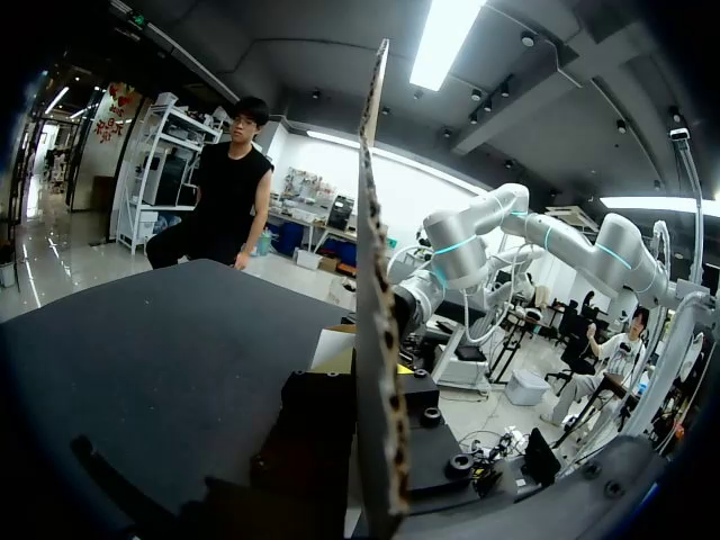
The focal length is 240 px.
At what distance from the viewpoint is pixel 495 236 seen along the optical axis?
478.6 cm

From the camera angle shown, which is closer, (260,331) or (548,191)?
(260,331)

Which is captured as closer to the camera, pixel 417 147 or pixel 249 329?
pixel 249 329

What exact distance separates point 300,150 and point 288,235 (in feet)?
6.72

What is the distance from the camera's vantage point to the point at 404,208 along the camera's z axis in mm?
4876

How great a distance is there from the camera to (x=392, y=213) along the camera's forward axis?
4.88 meters

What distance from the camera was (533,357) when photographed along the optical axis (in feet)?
9.93

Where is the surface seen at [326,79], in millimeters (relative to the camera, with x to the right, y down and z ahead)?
(-629, -3294, 3268)

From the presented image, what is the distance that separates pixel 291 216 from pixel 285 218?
141 mm

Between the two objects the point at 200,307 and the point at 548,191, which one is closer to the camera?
the point at 200,307

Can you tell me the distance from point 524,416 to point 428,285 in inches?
78.40

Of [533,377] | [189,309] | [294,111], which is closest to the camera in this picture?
[189,309]

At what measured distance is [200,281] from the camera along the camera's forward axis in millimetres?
512

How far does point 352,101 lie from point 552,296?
6.69m

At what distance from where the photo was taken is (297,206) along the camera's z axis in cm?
482.8

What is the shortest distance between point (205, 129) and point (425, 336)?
3.74 metres

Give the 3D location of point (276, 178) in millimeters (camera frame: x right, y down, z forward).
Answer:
(-1936, -1932, 4875)

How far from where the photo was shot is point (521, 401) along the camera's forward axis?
59.44 inches

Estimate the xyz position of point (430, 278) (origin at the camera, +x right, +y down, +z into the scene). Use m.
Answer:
(0.147, 0.031, 0.497)

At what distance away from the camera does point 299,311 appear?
0.58 m

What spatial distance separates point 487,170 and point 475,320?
13.798 feet

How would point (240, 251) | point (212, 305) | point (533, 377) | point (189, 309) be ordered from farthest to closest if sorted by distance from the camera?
point (533, 377)
point (240, 251)
point (212, 305)
point (189, 309)

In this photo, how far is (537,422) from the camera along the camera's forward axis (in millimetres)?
1268
